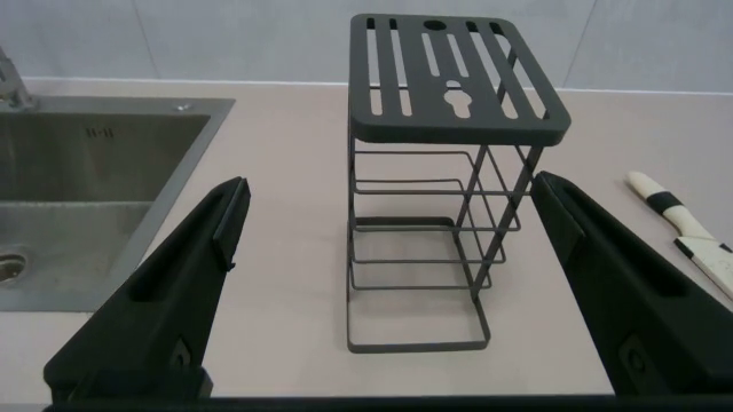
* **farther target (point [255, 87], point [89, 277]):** point [255, 87]
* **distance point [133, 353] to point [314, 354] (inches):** 9
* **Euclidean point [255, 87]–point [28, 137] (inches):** 14
